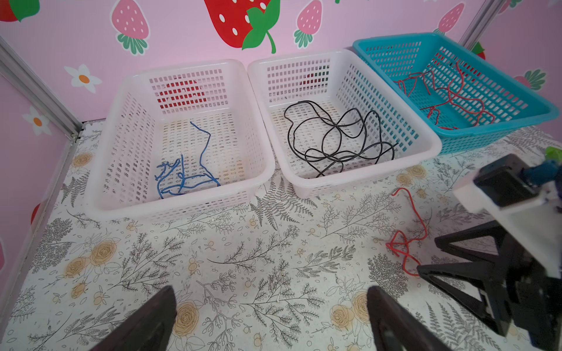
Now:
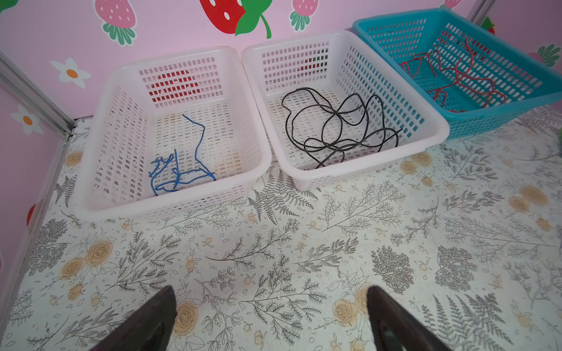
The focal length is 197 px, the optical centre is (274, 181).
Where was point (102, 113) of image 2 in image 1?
[114, 118]
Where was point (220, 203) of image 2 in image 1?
[223, 208]
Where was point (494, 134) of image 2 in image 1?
[484, 150]
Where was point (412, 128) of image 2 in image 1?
[407, 143]
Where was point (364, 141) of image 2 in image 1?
[362, 153]
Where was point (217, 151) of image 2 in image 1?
[221, 157]
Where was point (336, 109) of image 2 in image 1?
[336, 122]
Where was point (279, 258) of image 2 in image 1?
[279, 263]
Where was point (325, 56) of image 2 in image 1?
[326, 72]
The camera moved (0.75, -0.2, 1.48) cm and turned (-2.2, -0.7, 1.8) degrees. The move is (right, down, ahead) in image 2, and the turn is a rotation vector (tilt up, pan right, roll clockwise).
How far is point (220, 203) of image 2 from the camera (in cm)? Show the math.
Same point in image 1: (223, 208)
Lens distortion: small
Corrected for the turn = (223, 208) rotated by (2.2, 0.7, -1.8) degrees = (227, 202)
Disparity in x = 227 - 220 = 7 px, too small to triangulate
Estimated depth: about 36.3 cm
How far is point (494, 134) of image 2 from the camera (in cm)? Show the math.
Same point in image 1: (484, 150)
Lens distortion: small
Corrected for the turn = (484, 150) rotated by (2.2, 0.7, -1.8) degrees = (490, 135)
Disparity in x = 490 - 494 = -4 px, too small to triangulate
Estimated depth: about 41.4 cm
